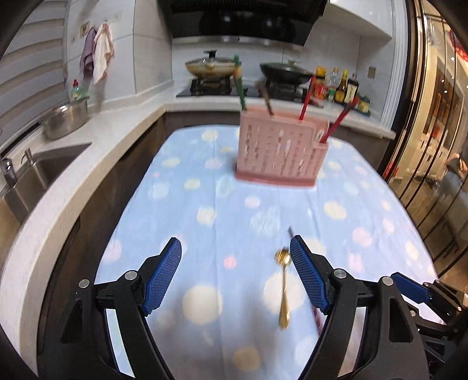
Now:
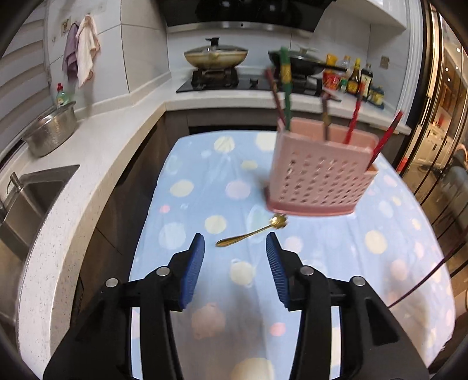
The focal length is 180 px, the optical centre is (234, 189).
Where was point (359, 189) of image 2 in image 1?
[312, 161]
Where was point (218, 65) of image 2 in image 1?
[213, 74]
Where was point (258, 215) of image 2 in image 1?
[226, 181]
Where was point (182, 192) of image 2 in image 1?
[171, 165]
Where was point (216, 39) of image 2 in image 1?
[214, 51]
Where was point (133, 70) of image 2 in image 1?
[140, 75]
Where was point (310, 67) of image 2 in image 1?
[296, 77]
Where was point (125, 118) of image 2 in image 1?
[132, 114]
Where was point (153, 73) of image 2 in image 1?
[158, 79]
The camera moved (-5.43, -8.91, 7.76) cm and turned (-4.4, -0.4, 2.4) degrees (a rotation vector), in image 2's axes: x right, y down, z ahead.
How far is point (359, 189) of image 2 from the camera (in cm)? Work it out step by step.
Same point in image 1: (312, 161)
Lens distortion: too large to triangulate
Depth: about 25.5 cm
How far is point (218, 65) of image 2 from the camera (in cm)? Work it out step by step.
Same point in image 1: (213, 74)
Lens distortion: too large to triangulate
Depth: about 67.0 cm
